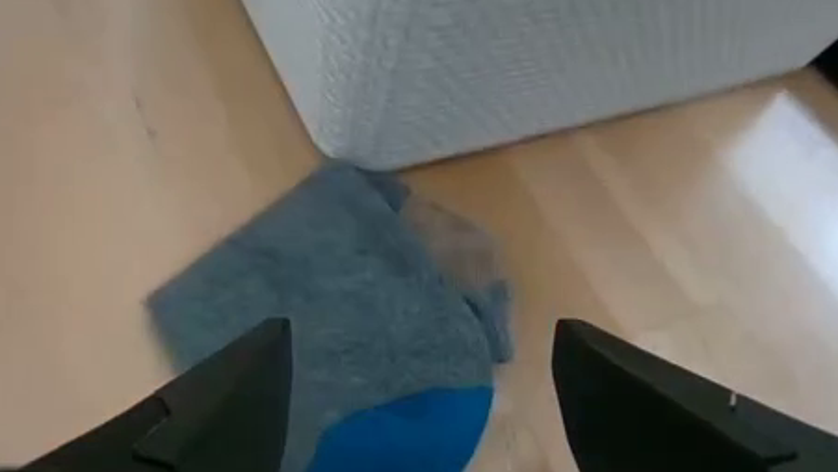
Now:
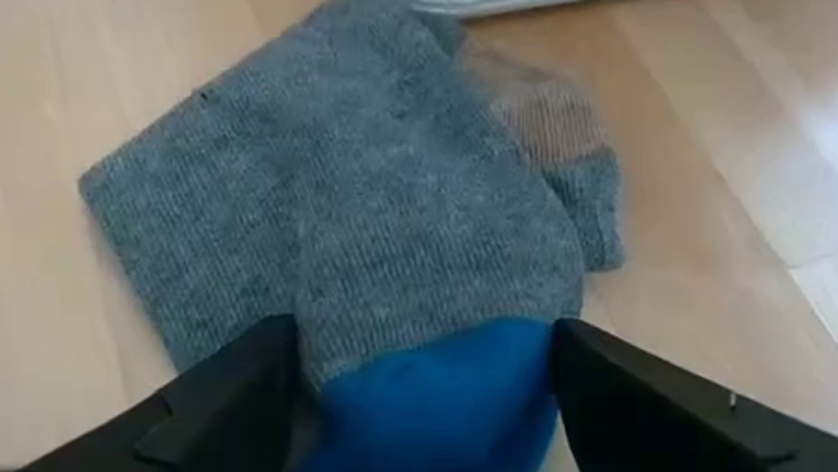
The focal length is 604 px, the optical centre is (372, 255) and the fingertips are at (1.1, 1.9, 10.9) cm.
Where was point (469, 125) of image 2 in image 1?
[408, 259]
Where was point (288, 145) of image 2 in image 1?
[286, 273]
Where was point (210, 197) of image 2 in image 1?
[235, 307]
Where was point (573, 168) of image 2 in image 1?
[480, 292]
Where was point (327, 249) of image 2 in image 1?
[315, 341]
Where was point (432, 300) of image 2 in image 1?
[386, 374]
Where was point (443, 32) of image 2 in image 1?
[390, 194]
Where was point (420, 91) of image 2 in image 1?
[375, 236]
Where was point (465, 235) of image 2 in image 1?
[407, 331]
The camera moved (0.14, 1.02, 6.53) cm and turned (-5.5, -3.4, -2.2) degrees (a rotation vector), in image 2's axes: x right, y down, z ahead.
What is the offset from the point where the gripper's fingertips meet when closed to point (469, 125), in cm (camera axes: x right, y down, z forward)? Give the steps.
In image 1: (408, 259)
Lens distortion: small
Corrected for the turn = (408, 259) rotated by (5.5, 3.4, 2.2) degrees = (445, 203)
Parallax in y = 203 - 125 = 78 px
Pixels from centre = 203 - 255 = -52 px
Depth = (focal length * move down - pixels from centre * move ahead) / parallax = (604 * 1.02 - (-52) * 6.53) / 78 = (616.08 - (-339.56)) / 78 = 955.64 / 78 = 12.3 cm
Right of the camera = (x - centre x) * depth / focal length = (469 - 372) * 12.3 / 604 = 2.0 cm
Down from the camera = (y - centre y) * depth / focal length = (125 - 255) * 12.3 / 604 = -2.6 cm
From the fingertips = (right, down, depth) - fingertips = (2.0, -2.6, 12.3) - (1.1, 1.9, 10.9) = (0.9, -4.5, 1.4) cm
Between the fingers? no
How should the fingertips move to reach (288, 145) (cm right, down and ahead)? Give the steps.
In image 1: (286, 273)
Lens distortion: small
Corrected for the turn = (286, 273) rotated by (5.5, 3.4, 2.2) degrees = (323, 212)
Parallax in y = 212 - 145 = 67 px
Pixels from centre = 212 - 255 = -43 px
Depth = (focal length * move down - pixels from centre * move ahead) / parallax = (604 * 1.02 - (-43) * 6.53) / 67 = (616.08 - (-280.79)) / 67 = 896.87 / 67 = 13.4 cm
Right of the camera = (x - centre x) * depth / focal length = (288 - 372) * 13.4 / 604 = -1.9 cm
Down from the camera = (y - centre y) * depth / focal length = (145 - 255) * 13.4 / 604 = -2.4 cm
From the fingertips = (right, down, depth) - fingertips = (-1.9, -2.4, 13.4) - (1.1, 1.9, 10.9) = (-3.0, -4.3, 2.5) cm
Between the fingers? no
